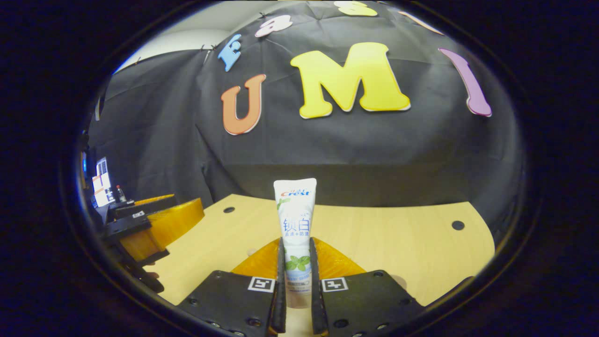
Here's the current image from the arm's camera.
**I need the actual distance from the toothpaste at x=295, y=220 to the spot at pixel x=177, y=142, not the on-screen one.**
84.6 cm

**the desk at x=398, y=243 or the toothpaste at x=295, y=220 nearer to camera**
the toothpaste

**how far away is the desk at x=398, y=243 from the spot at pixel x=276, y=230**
30.3 cm

